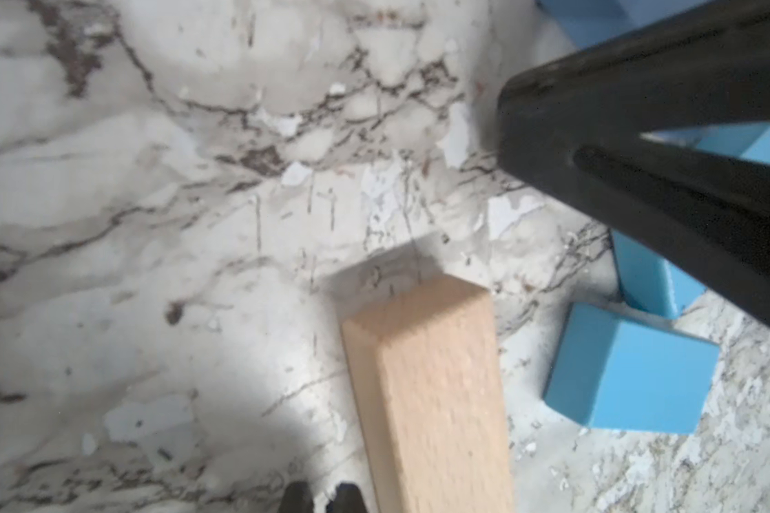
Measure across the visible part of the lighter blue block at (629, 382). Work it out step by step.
Actual size ≈ 2.8 cm
Opposite edges: (616, 428), (647, 325)
Apparent size = √((647 - 616)² + (428 - 325)²) = 108 px
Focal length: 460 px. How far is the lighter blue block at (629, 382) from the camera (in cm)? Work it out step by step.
Distance = focal length × actual size / apparent size = 460 × 2.8 / 108 = 11.9 cm
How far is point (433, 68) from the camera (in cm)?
9.9
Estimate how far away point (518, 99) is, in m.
0.092
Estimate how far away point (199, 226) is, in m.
0.083
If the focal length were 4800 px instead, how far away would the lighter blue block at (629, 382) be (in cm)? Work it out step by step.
Distance = focal length × actual size / apparent size = 4800 × 2.8 / 108 = 124.4 cm
